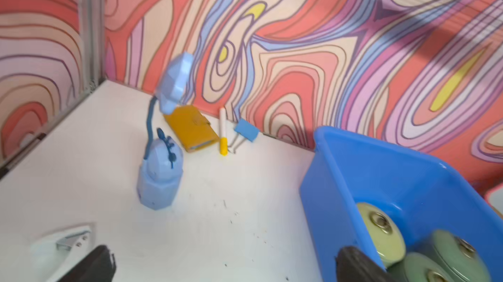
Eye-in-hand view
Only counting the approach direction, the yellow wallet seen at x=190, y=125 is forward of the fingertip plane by 36.7 cm.
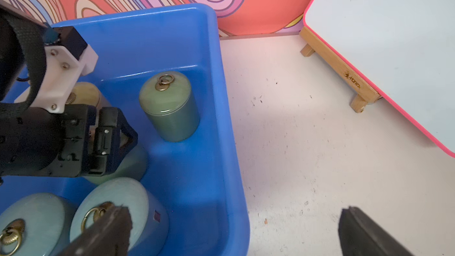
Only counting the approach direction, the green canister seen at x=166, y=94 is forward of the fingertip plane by 22.7 cm.
